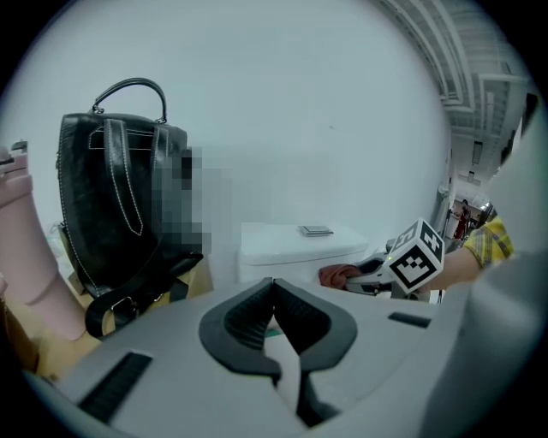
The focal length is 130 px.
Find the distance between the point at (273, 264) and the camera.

Depth: 233 mm.

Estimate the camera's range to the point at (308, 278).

Approximately 280 mm.

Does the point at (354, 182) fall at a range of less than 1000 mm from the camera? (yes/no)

yes

